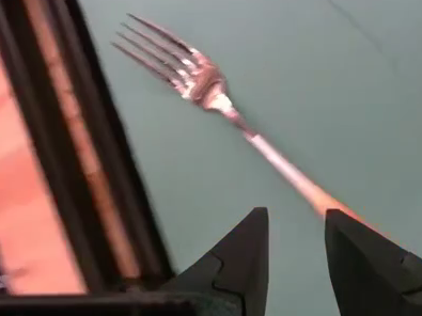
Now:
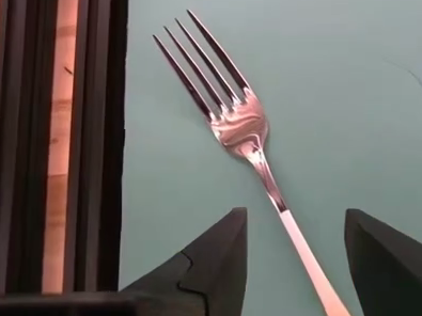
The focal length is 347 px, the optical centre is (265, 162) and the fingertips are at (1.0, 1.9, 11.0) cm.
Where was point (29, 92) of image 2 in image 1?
[47, 119]
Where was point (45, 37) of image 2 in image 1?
[41, 74]
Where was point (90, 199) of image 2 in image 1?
[119, 181]
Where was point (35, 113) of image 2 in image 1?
[58, 133]
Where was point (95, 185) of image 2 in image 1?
[119, 169]
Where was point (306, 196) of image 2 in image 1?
[270, 117]
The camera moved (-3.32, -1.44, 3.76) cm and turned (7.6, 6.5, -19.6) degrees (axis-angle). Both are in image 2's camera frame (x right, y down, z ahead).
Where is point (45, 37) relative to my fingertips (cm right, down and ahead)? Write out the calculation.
Match in image 1: (41, 74)
Lens distortion: small
With the camera's turn undone = (41, 74) rotated by (-7.6, -6.5, 19.6) degrees = (30, 37)
Shift in x = 30 - 45 = -15 px
Pixels from centre = 30 - 265 = -235 px
Depth = (focal length · move right - pixels from centre · move ahead) / shift = (347 · (-3.32) - (-235) · 3.76) / (-15) = (-1152.04 - (-883.6)) / (-15) = -268.44 / (-15) = 17.9 cm
Right of the camera ≈ -11.5 cm
Down from the camera ≈ -6.5 cm
Offset = (right, down, depth) - fingertips = (-11.5, -6.5, 17.9) - (1.0, 1.9, 11.0) = (-12.5, -8.4, 6.9) cm
Is that point where the fingertips would close? no
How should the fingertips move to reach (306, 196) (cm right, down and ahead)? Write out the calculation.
Match in image 1: (270, 117)
Lens distortion: small
With the camera's turn undone = (270, 117) rotated by (-7.6, -6.5, 19.6) degrees = (238, 160)
Shift in x = 238 - 306 = -68 px
Pixels from centre = 238 - 265 = -27 px
Depth = (focal length · move right - pixels from centre · move ahead) / shift = (347 · (-3.32) - (-27) · 3.76) / (-68) = (-1152.04 - (-101.52)) / (-68) = -1050.52 / (-68) = 15.4 cm
Right of the camera = (x - centre x) · depth / focal length = (306 - 265) · 15.4 / 347 = 1.8 cm
Down from the camera = (y - centre y) · depth / focal length = (196 - 162) · 15.4 / 347 = 1.5 cm
Offset = (right, down, depth) - fingertips = (1.8, 1.5, 15.4) - (1.0, 1.9, 11.0) = (0.8, -0.4, 4.4) cm
Is that point where the fingertips would close? no
